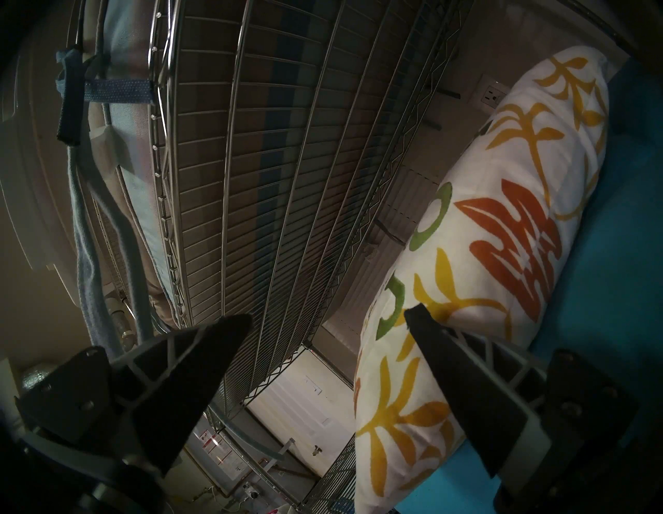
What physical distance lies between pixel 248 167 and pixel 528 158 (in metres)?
0.215

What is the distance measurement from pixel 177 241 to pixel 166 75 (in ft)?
0.419

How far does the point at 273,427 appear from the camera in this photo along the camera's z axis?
6.918 ft

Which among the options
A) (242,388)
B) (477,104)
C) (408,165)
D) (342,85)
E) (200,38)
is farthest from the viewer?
(242,388)

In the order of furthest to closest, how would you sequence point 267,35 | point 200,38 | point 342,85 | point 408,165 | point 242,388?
point 242,388 → point 408,165 → point 342,85 → point 267,35 → point 200,38

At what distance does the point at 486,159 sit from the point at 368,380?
148 mm

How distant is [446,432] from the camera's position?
0.363 ft

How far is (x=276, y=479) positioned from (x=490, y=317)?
98.87 inches

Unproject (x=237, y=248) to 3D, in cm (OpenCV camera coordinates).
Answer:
(-10.6, -0.3, 29.1)

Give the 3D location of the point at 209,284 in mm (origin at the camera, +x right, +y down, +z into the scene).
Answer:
(-139, 39, 288)

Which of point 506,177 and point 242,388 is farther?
point 242,388

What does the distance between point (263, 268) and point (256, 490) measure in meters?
2.271

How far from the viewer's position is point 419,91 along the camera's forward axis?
1.369 ft

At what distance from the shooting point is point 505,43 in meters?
0.363

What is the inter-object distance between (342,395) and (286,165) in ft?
3.900

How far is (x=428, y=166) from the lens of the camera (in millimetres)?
558

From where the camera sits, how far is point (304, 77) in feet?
0.695

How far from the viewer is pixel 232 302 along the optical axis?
0.356m

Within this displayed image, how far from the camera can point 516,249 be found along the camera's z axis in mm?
122

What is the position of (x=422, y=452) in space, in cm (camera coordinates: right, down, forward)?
(4.5, 9.7, 10.7)

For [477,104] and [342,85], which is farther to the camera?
[477,104]

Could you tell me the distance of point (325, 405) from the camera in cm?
131.1

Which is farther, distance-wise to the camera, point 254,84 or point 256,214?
point 256,214
